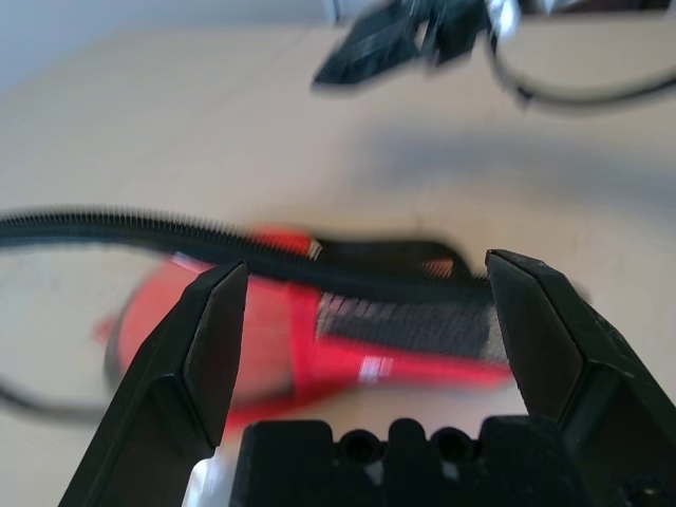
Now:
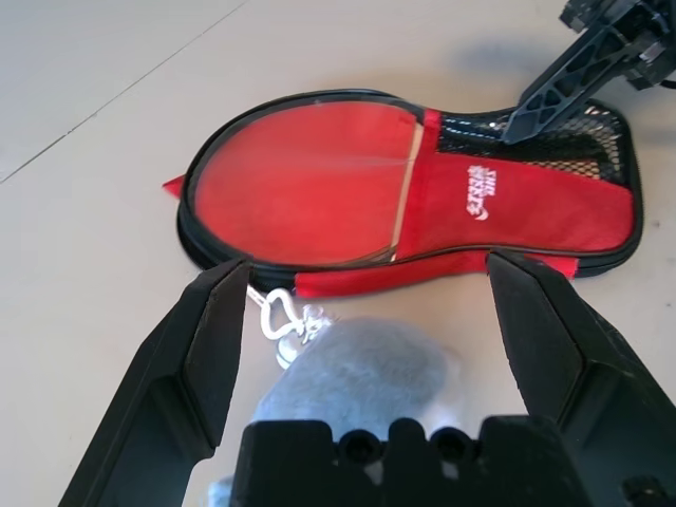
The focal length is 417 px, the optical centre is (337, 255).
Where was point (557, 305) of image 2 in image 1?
on the gripper
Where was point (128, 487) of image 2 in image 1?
on the gripper
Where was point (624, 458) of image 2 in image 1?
on the gripper
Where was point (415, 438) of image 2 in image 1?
on the gripper
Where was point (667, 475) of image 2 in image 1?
on the gripper
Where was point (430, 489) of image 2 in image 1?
on the gripper
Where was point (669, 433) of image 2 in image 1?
on the gripper
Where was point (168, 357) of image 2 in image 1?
on the gripper
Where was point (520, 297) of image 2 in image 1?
on the gripper
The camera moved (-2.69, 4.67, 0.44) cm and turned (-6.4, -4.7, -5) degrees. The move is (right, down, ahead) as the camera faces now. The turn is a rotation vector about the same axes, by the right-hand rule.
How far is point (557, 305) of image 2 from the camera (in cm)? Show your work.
Match in image 1: it moves with the camera, so can't triangulate
Estimated depth ≈ 8.8 cm
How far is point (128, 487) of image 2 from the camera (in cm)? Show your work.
Match in image 1: it moves with the camera, so can't triangulate
Estimated depth ≈ 6.6 cm
